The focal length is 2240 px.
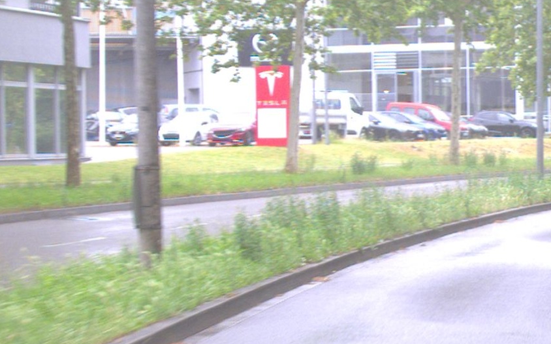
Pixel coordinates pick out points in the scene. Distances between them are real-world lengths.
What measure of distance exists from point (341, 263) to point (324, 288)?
11.1 ft

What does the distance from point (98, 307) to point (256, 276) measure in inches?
233

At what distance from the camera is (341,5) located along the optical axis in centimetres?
6876

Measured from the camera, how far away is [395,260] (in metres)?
26.8

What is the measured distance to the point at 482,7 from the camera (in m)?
77.5

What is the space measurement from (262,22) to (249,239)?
42747 millimetres

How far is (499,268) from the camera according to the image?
2577cm

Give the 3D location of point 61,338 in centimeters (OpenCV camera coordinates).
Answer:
(-131, 101, 1382)

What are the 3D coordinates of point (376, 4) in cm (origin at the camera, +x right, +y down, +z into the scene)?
(306, -507, 6786)

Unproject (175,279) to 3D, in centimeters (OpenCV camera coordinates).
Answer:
(-81, 86, 1807)

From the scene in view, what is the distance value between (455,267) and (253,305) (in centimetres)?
615

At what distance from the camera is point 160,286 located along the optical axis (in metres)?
17.5

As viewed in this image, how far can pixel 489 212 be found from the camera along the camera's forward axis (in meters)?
39.7

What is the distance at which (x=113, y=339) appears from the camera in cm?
1475

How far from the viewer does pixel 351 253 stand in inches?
1035

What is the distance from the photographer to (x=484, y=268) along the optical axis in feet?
84.4
